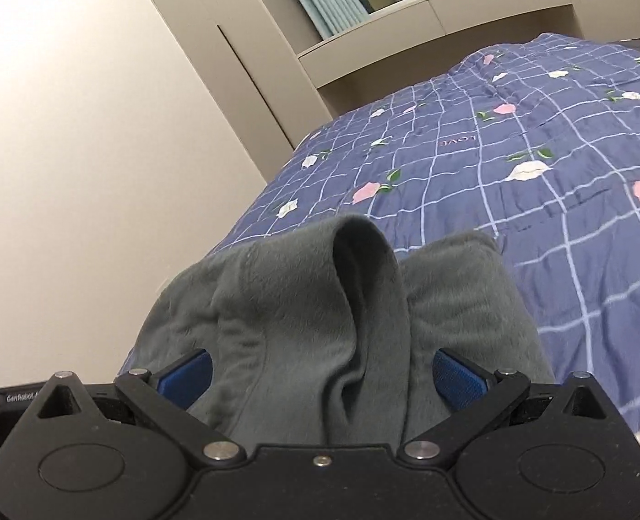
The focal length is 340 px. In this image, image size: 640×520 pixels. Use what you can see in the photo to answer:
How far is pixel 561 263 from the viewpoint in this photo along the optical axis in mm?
197

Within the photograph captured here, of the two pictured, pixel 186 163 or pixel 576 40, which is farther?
pixel 186 163

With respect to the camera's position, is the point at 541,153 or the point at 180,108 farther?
the point at 180,108

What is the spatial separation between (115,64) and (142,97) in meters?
0.235

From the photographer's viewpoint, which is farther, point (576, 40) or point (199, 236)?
point (199, 236)

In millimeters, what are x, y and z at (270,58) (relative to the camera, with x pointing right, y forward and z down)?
(-251, 1502, -1017)

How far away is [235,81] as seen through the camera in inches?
63.82

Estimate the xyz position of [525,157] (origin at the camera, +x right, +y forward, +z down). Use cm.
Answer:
(23.5, 32.9, -12.0)

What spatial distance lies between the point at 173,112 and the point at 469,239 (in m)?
1.681

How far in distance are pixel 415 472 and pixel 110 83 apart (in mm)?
1686

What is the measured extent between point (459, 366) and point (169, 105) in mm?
1754

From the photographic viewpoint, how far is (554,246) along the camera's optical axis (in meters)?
0.212

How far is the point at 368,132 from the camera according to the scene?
29.30 inches

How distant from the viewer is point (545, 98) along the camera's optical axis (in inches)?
16.25

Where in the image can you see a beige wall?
[66,159]

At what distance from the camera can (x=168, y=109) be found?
4.743ft

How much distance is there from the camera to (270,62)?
1.513 metres

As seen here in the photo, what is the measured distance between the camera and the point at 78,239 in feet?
3.266
